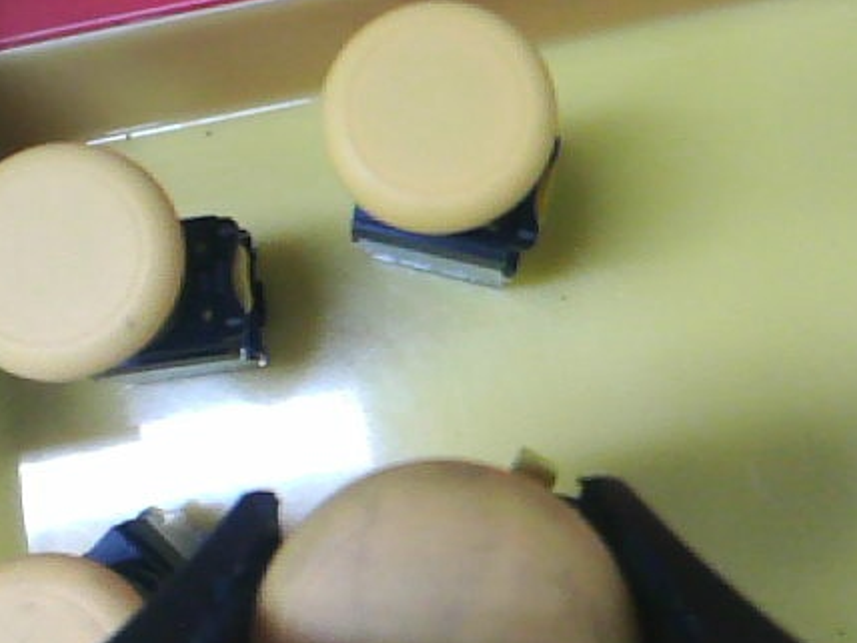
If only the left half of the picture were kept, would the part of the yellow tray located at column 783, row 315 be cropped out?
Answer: yes
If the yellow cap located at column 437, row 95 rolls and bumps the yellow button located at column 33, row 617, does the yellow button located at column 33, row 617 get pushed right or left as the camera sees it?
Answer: left
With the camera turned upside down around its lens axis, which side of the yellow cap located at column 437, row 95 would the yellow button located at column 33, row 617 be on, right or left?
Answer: right
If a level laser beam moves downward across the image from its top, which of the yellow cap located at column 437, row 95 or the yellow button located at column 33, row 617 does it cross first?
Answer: the yellow cap
